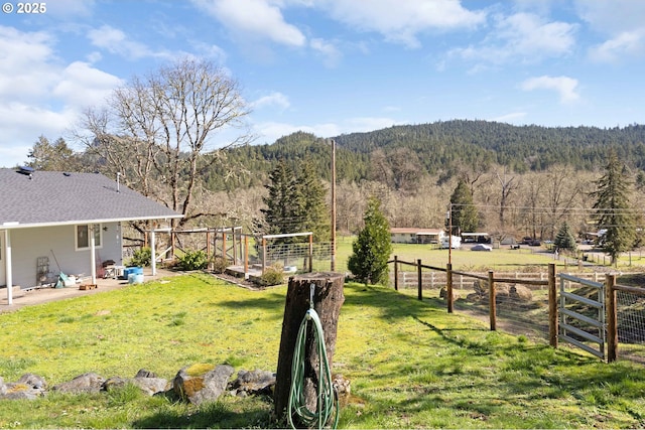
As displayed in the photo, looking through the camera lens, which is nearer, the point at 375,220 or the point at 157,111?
the point at 375,220

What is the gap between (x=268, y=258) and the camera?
16.2 m

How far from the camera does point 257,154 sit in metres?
75.1

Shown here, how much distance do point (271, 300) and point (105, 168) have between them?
17.3 metres

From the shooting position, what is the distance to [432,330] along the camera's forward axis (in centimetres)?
837

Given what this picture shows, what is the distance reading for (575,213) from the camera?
55.8 meters

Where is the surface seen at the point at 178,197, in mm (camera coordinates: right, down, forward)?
(-8996, -1073, 26125)

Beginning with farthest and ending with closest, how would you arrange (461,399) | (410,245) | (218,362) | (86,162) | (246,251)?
(410,245)
(86,162)
(246,251)
(218,362)
(461,399)

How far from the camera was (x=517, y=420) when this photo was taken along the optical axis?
3.90 metres

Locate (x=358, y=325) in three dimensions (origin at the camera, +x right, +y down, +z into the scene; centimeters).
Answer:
(78, 242, 911)

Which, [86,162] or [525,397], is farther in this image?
[86,162]

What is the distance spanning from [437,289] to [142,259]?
14.3 metres

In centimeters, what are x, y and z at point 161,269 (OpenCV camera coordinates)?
(-644, 218, 1670)

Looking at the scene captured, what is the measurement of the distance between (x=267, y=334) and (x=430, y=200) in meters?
58.8

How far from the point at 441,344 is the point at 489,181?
63.1 metres

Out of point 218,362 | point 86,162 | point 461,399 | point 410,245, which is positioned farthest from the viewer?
point 410,245

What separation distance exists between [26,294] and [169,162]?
13.6 meters

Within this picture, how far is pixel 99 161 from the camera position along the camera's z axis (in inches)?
992

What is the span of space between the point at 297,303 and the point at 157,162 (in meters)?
23.7

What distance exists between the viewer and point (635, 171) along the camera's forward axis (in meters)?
70.1

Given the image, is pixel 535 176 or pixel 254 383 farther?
pixel 535 176

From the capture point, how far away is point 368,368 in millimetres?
6172

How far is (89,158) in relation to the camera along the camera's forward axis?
82.6 feet
